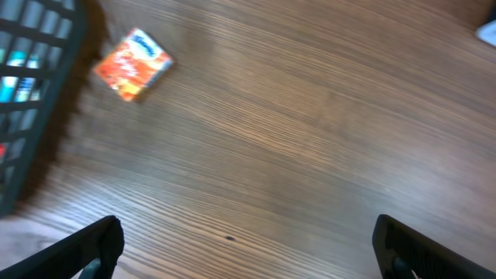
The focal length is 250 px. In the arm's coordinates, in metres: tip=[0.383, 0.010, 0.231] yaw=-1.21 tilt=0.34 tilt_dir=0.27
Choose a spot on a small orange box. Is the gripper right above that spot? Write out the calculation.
Small orange box: at (129, 69)
Going straight down, the gripper lands at: (241, 143)
Error right in the image ≈ -0.131 m
Error up in the image ≈ 0.090 m
Image right, in the arm's axes = (cos(yaw), sin(yaw)) = (cos(-1.21), sin(-1.21)) = (0.353, -0.936)
Image up, in the arm's axes = (-sin(yaw), cos(yaw)) = (0.936, 0.353)
Move = error right · image right + error up · image up = -0.131 · (0.353, -0.936) + 0.090 · (0.936, 0.353) = (0.038, 0.154) m
New position = tip + move = (0.383, 0.010) + (0.038, 0.154) = (0.421, 0.164) m
Distance to move = √(0.038² + 0.154²) = 0.159 m
Lined up (within 0.02 m)? 0.159 ≥ 0.02, so no
